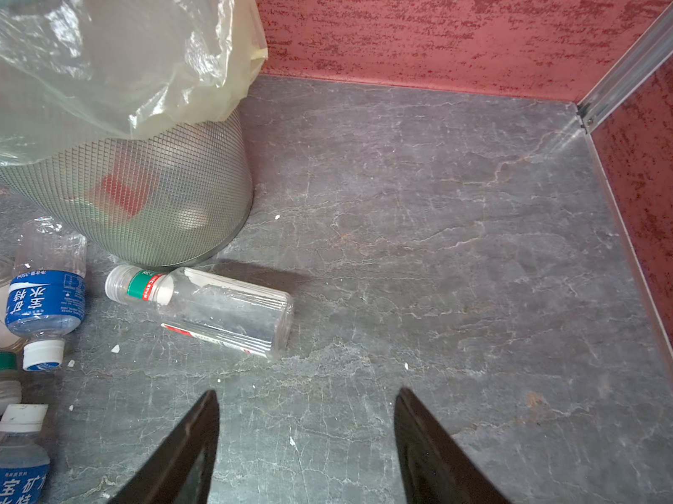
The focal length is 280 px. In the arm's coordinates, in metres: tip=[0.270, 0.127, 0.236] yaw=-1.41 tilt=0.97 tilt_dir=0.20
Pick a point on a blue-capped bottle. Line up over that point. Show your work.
Blue-capped bottle: at (48, 286)
Where the gripper would land: (313, 408)
Offset right in the picture ≈ -0.271 m
Offset up in the picture ≈ 0.106 m
Picture right, in the arm's axes = (cos(yaw), sin(yaw)) = (cos(-1.41), sin(-1.41)) = (0.160, -0.987)
Picture up, in the arm's axes = (-sin(yaw), cos(yaw)) = (0.987, 0.160)
Move = offset right × picture right + offset up × picture up = -0.271 × (0.160, -0.987) + 0.106 × (0.987, 0.160) = (0.061, 0.284) m
Target = tip + move = (0.270, 0.127) + (0.061, 0.284) = (0.331, 0.411) m
Length of the move = √(0.061² + 0.284²) = 0.290 m
Lined up already (within 0.02 m)? 0.290 ≥ 0.02, so no
